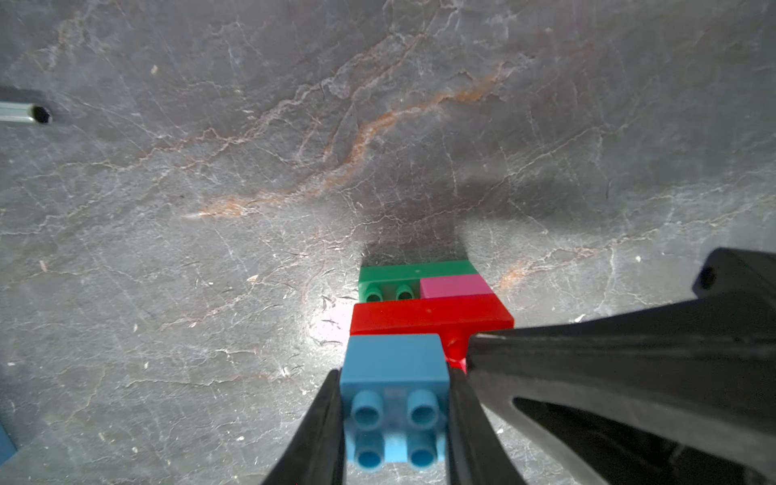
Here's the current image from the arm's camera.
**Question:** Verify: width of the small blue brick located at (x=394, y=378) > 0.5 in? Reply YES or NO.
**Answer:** YES.

